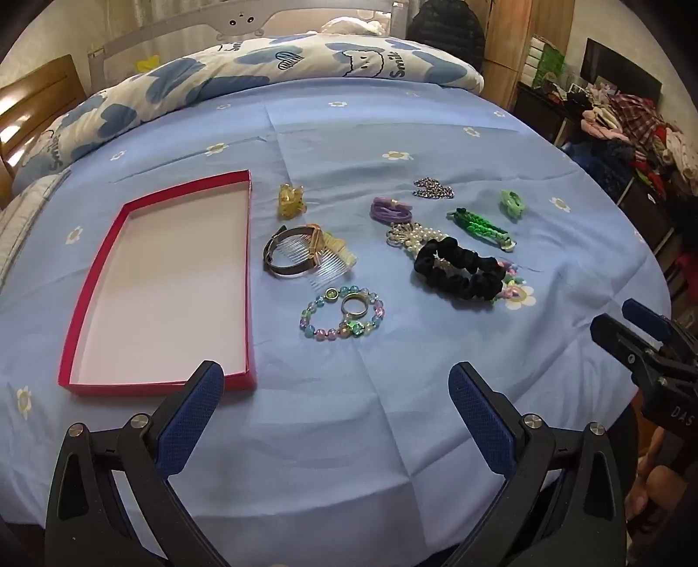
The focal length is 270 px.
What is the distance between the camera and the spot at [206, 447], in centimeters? 15.2
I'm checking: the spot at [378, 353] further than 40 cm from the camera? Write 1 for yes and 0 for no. 0
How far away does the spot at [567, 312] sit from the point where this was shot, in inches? 8.7
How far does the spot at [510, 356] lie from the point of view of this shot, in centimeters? 19.4
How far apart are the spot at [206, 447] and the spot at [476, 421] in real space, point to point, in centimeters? 17.5
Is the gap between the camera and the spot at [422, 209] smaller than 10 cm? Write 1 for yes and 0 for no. 0
